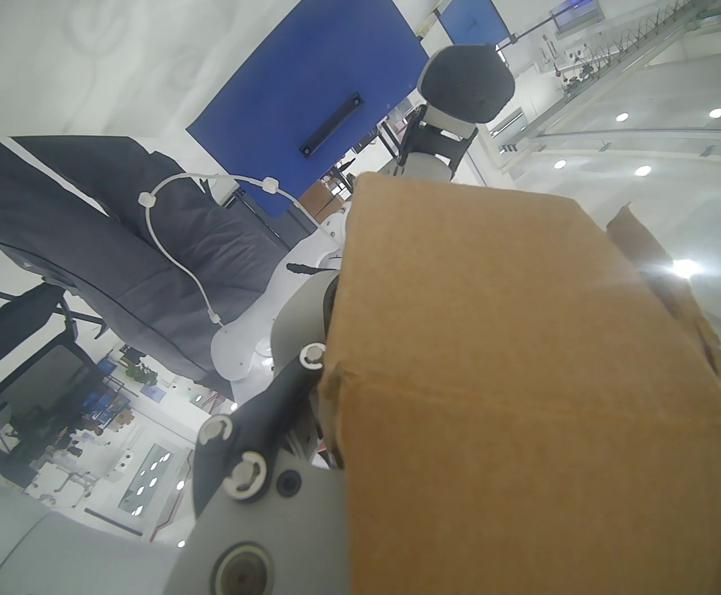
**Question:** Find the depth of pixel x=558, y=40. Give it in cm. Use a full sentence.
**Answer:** In this image, the depth of pixel x=558, y=40 is roughly 411.8 cm.

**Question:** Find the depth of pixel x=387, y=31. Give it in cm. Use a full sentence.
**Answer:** In this image, the depth of pixel x=387, y=31 is roughly 40.5 cm.

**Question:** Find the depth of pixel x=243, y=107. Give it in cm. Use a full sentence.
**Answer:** In this image, the depth of pixel x=243, y=107 is roughly 42.2 cm.

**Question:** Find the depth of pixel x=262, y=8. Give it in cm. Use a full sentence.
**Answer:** In this image, the depth of pixel x=262, y=8 is roughly 30.4 cm.

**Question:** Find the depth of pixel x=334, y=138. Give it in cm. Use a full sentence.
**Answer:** In this image, the depth of pixel x=334, y=138 is roughly 48.8 cm.

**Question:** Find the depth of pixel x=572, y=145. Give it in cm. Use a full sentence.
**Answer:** In this image, the depth of pixel x=572, y=145 is roughly 472.0 cm.

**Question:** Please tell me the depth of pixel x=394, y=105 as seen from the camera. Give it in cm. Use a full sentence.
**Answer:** Pixel x=394, y=105 lies at roughly 47.5 cm from the camera.

